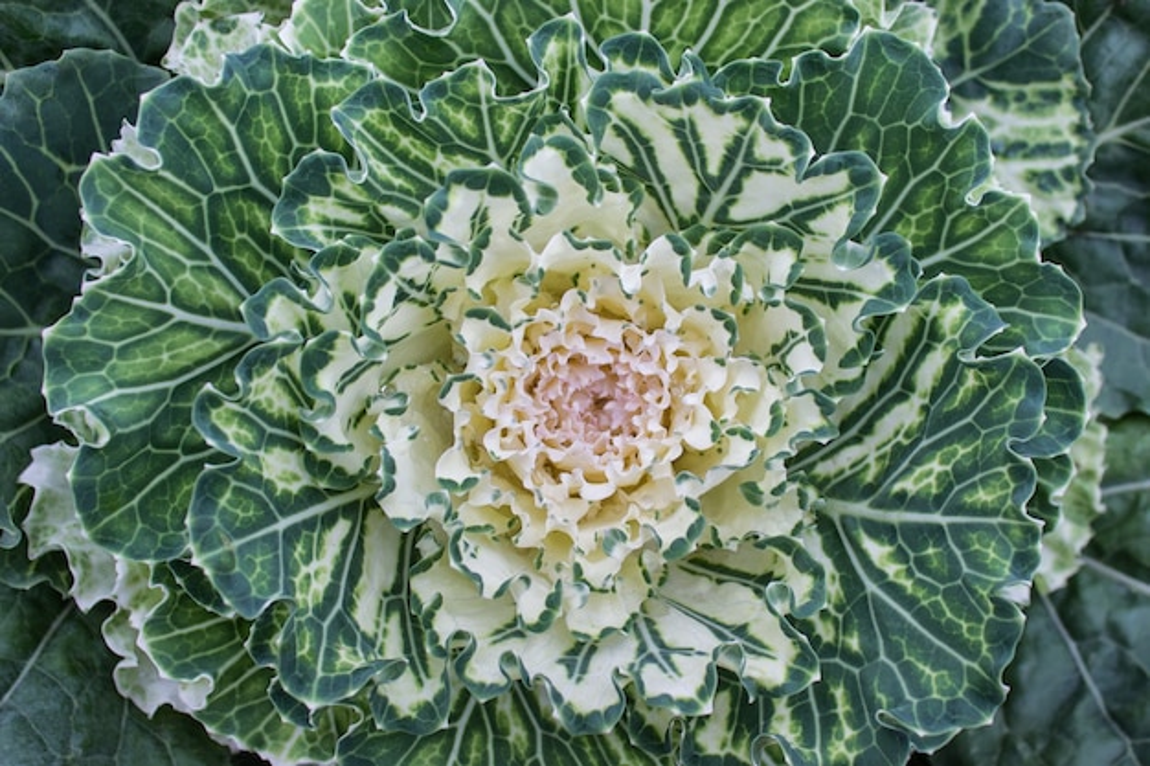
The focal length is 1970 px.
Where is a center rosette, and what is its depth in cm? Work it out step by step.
Position in the image: (597, 427)
Edges: (539, 588), (664, 239)
Size in the image = sqrt((664 - 539)**2 + (588 - 239)**2) = 371 px
Actual size ~ 10.6 cm
Depth = focal length * actual size / size in the image = 1970 * 10.6 / 371 = 56.3 cm
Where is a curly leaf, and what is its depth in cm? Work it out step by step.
Position in the image: (180, 283)
Edges: (92, 533), (265, 48)
Size in the image = sqrt((265 - 92)**2 + (533 - 48)**2) = 515 px
Actual size ~ 14.4 cm
Depth = focal length * actual size / size in the image = 1970 * 14.4 / 515 = 55.1 cm
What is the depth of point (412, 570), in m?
0.57
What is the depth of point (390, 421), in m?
0.55
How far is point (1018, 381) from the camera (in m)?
0.55
